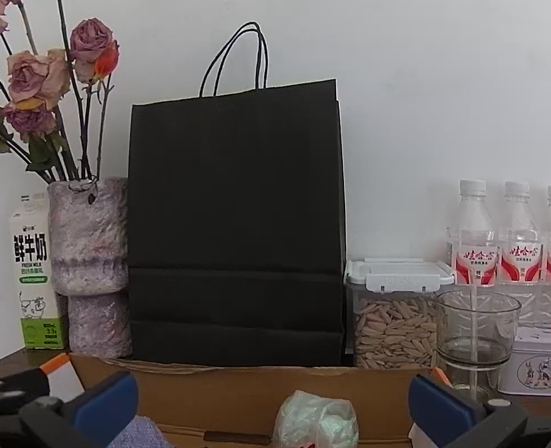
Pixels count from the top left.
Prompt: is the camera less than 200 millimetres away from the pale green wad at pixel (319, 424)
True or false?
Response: False

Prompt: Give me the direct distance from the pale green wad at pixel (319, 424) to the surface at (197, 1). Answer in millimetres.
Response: 580 millimetres

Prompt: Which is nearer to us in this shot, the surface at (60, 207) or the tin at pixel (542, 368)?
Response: The tin at pixel (542, 368)

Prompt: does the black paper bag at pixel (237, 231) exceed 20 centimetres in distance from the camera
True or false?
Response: True

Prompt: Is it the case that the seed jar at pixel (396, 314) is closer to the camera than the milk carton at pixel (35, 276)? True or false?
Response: True

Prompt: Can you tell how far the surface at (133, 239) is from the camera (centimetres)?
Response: 48.1 centimetres

